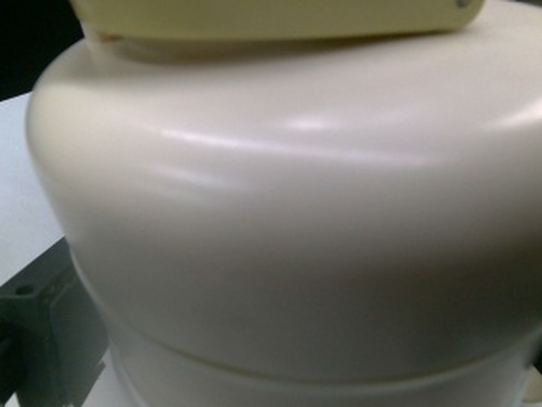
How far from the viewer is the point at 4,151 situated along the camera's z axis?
0.274 metres

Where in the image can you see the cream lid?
(278,16)

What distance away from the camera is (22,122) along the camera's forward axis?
31.2 centimetres

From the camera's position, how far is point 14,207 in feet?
0.710

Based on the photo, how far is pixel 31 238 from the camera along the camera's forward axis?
0.637ft

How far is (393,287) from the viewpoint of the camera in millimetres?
46

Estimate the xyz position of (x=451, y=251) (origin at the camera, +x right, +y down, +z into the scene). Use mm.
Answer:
(23, 6, 47)

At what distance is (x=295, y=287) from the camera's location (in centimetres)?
4.6

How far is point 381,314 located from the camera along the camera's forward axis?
0.047m

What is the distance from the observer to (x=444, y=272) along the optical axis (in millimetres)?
47

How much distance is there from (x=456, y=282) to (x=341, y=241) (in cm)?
1.6

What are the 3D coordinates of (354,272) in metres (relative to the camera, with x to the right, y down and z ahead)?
(0.010, 0.008, 0.046)
